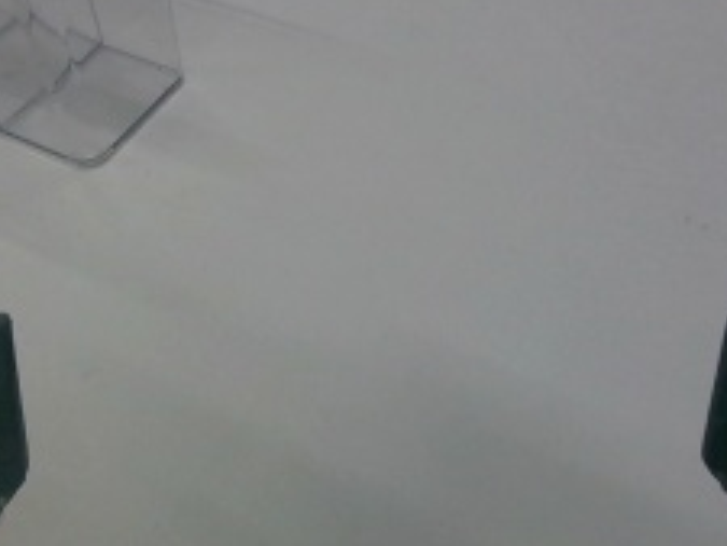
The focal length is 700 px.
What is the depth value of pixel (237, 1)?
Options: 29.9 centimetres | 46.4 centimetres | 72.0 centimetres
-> 29.9 centimetres
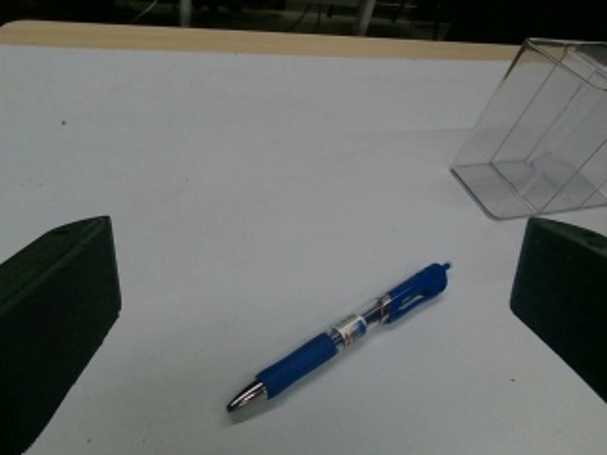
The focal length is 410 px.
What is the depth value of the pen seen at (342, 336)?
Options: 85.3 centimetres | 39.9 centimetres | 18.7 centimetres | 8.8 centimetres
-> 18.7 centimetres
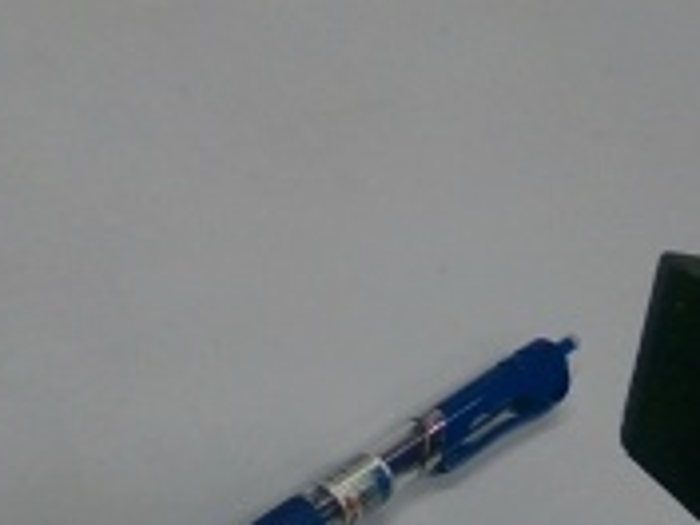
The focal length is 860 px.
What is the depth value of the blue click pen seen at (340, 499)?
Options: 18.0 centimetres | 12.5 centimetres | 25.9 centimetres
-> 18.0 centimetres
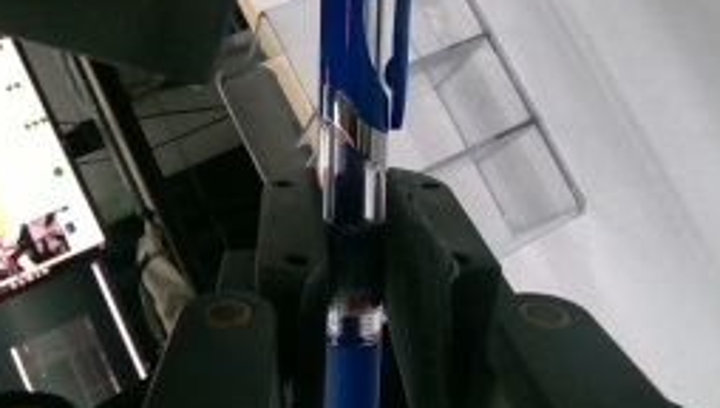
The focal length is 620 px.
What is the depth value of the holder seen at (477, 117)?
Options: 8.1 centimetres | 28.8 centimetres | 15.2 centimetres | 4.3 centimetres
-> 28.8 centimetres
